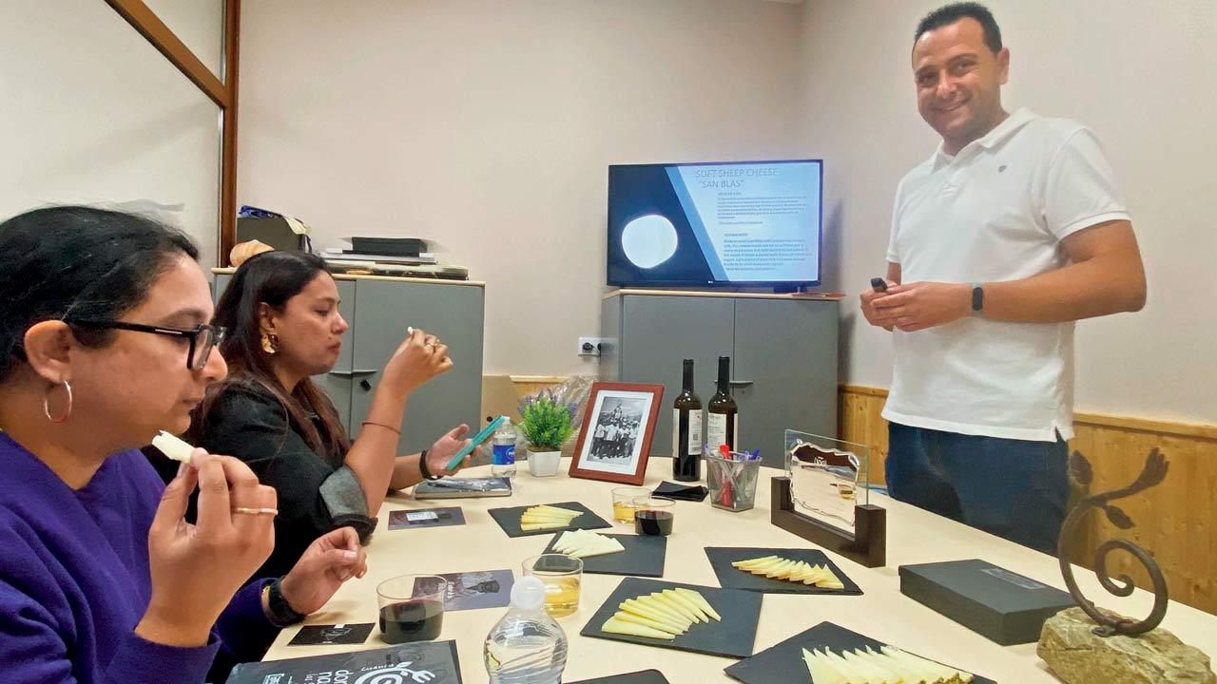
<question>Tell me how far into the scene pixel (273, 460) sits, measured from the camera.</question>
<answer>4.2 feet.</answer>
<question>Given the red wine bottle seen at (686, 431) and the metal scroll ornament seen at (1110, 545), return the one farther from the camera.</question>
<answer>The red wine bottle.</answer>
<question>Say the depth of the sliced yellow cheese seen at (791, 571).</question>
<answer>3.7 feet.</answer>
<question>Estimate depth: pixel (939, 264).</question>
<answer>5.7 feet.</answer>
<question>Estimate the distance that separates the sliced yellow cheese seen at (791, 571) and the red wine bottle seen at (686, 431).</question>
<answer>2.2 feet.</answer>
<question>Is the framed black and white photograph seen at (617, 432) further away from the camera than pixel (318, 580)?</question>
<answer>Yes.</answer>
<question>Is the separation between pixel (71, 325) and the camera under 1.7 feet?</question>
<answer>No.</answer>
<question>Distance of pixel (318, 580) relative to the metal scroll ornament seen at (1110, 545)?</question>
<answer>3.2 feet.</answer>
